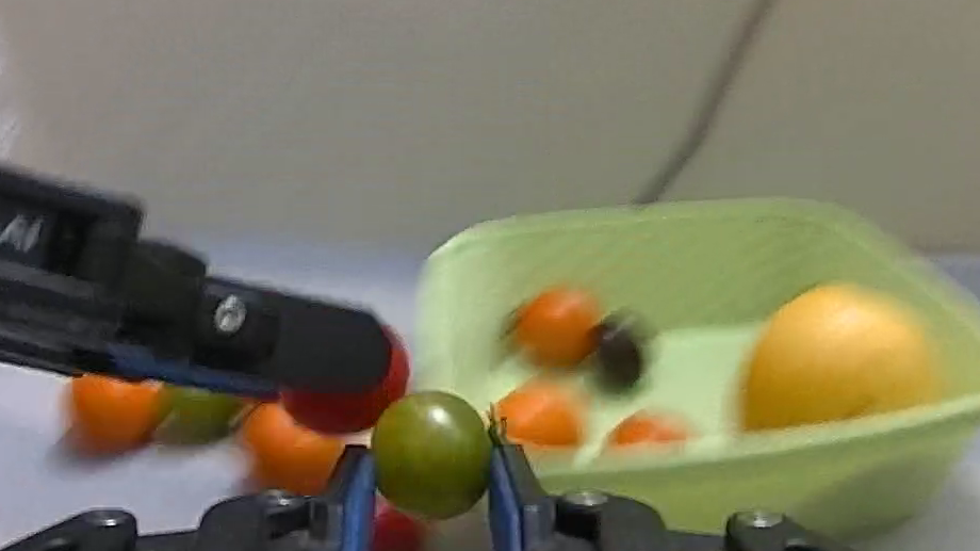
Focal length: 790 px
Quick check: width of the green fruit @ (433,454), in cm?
2.0
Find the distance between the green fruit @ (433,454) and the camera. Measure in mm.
128
